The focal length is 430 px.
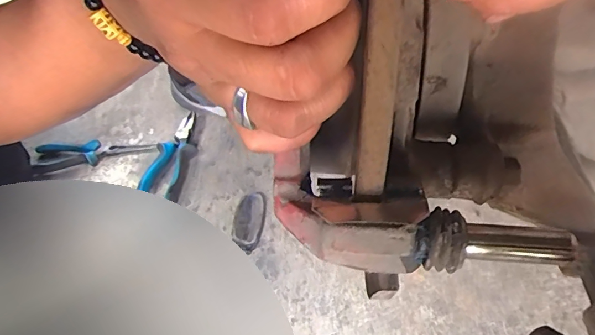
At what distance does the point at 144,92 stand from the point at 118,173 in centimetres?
20.9

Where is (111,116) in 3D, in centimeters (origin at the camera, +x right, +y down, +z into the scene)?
(-32.3, -8.9, 74.6)

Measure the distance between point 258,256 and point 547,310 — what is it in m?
0.325

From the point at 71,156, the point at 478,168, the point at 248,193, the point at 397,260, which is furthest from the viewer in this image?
the point at 71,156

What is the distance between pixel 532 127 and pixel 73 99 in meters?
0.261

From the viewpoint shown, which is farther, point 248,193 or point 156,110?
point 156,110

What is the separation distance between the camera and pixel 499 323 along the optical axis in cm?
45.2

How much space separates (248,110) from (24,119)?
192 millimetres

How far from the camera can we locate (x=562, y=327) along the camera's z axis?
44.6cm

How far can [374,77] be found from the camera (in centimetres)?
14.1

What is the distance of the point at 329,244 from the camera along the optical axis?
162 mm

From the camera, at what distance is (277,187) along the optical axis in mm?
190

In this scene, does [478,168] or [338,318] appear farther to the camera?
[338,318]

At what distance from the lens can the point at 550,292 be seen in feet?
1.554

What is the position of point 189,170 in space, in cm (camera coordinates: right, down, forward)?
(-16.1, 0.5, 64.2)

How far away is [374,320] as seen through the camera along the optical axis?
0.461 m

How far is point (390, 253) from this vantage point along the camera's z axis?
16.0 cm

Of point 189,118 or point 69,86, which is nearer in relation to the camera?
point 69,86

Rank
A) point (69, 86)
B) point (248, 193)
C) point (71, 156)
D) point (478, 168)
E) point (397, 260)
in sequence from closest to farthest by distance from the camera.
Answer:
1. point (397, 260)
2. point (478, 168)
3. point (69, 86)
4. point (248, 193)
5. point (71, 156)

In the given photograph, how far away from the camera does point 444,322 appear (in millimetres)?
457

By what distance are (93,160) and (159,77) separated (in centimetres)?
23.7

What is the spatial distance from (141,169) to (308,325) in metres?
0.353

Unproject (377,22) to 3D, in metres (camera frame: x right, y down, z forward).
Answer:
(0.026, -0.046, 0.136)
